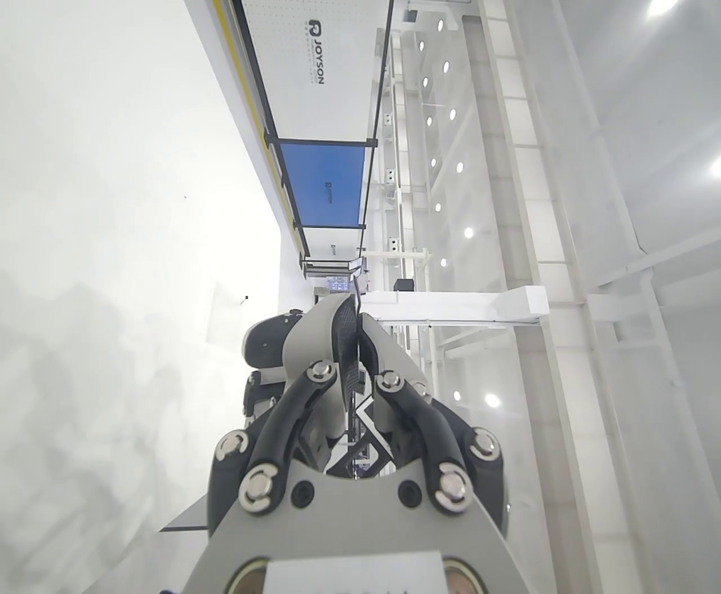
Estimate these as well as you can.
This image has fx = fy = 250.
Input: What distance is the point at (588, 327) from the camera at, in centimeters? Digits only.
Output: 299.5
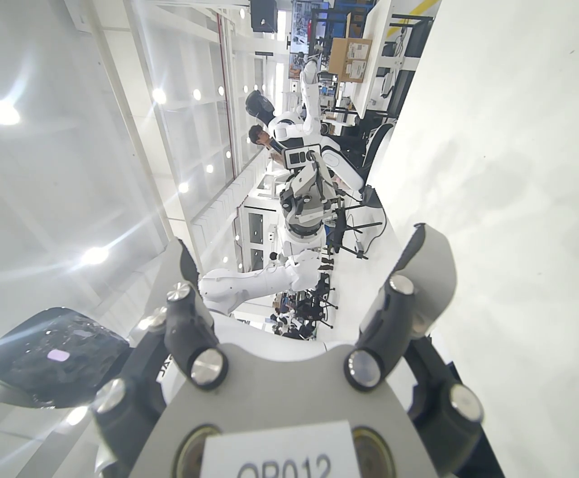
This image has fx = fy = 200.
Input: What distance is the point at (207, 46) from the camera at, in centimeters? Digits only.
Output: 385.0
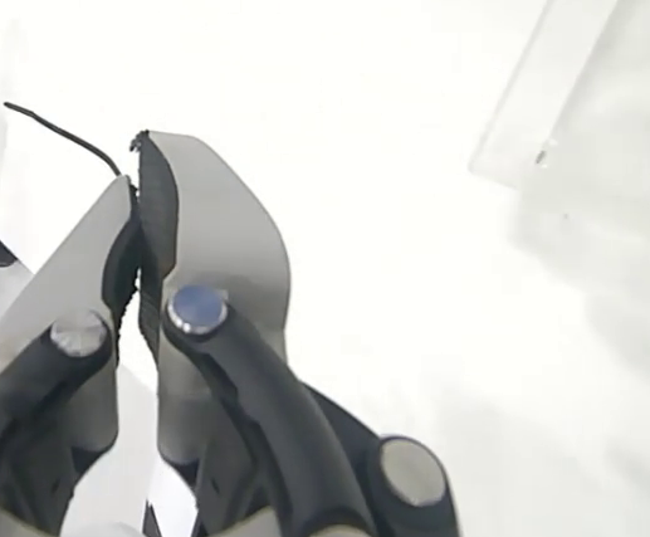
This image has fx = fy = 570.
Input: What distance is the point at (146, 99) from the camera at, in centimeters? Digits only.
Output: 37.7
